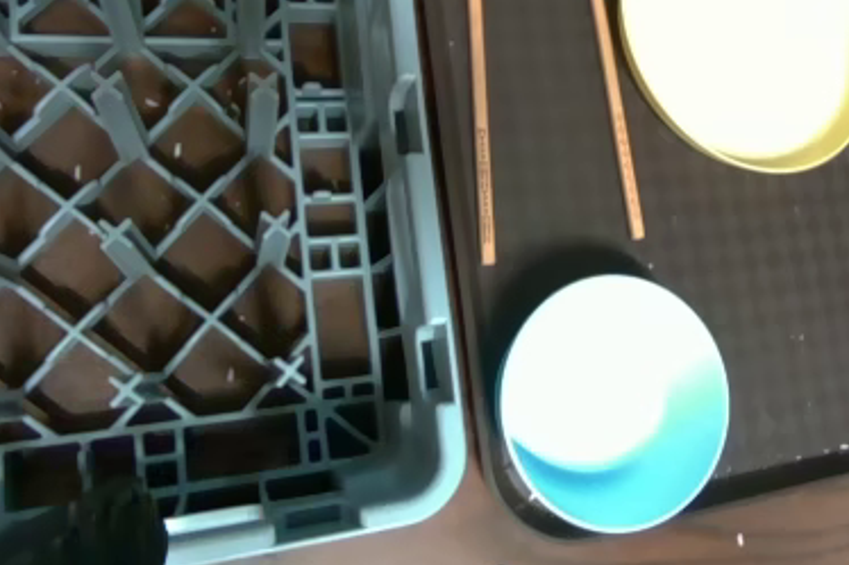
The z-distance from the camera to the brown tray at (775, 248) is 44.8 cm.
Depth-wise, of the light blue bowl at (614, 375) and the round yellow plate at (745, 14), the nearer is the light blue bowl.
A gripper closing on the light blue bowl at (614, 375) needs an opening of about 11.3 cm.
